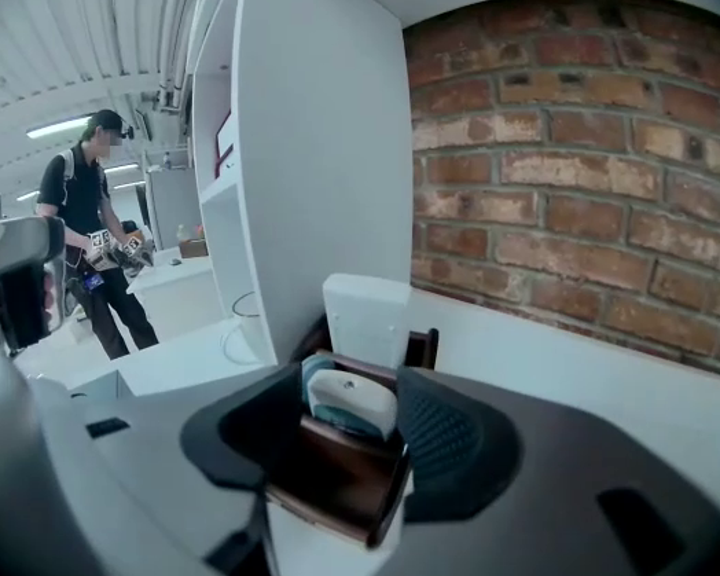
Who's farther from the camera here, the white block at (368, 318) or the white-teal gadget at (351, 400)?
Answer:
The farther one is the white block.
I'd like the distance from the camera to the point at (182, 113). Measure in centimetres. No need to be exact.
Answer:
Depth: 166 centimetres.
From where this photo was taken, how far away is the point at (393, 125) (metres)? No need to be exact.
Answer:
Its depth is about 0.21 metres.
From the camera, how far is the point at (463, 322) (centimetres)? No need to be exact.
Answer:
That's 28 centimetres.
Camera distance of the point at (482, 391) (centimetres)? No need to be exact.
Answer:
Roughly 7 centimetres from the viewpoint.
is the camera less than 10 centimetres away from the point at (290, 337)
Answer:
no
